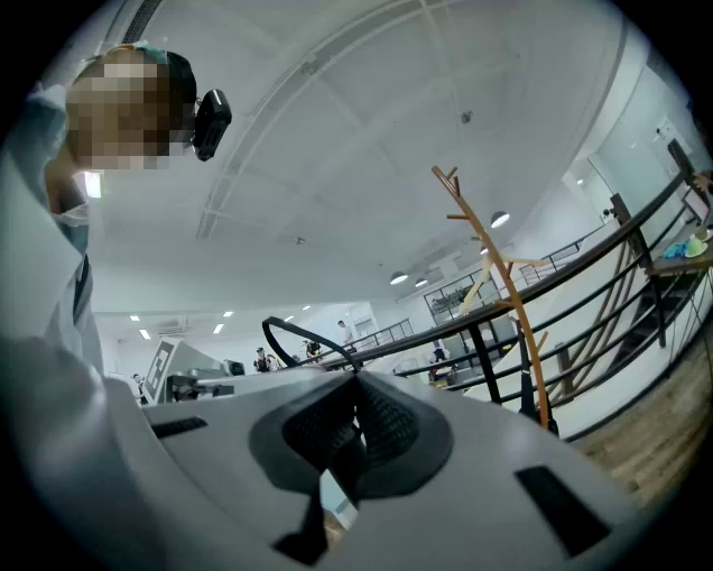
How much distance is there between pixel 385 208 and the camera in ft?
11.59

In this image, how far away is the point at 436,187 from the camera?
10.738 feet

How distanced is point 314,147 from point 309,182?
1.906 ft

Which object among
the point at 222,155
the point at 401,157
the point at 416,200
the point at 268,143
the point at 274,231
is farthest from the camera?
the point at 416,200

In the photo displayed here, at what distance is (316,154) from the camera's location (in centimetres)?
203.2

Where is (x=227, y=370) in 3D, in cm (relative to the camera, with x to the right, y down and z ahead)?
(-13.6, 8.9, 14.0)

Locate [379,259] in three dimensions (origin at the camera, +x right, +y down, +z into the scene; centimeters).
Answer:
(72.0, -81.0, 521.7)

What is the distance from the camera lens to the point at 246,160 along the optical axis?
5.067 ft

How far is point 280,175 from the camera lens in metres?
2.12

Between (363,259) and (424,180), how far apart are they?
2.73 metres

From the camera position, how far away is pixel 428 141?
2.23 meters

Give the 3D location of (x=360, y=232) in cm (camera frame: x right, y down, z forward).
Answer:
(9.5, -128.6, 400.6)

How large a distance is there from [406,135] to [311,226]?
239.4 centimetres

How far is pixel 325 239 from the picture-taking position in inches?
150.72

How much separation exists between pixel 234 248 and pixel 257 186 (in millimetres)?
1295

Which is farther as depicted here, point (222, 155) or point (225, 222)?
point (225, 222)

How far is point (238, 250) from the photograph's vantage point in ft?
9.24

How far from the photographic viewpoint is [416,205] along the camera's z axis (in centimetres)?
368.3

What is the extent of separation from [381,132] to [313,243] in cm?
266.4

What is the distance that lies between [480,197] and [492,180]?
2.046ft

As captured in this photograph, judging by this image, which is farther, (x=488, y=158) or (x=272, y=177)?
(x=488, y=158)

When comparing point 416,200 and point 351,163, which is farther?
point 416,200

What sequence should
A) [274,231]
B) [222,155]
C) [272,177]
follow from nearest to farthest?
[222,155] < [272,177] < [274,231]
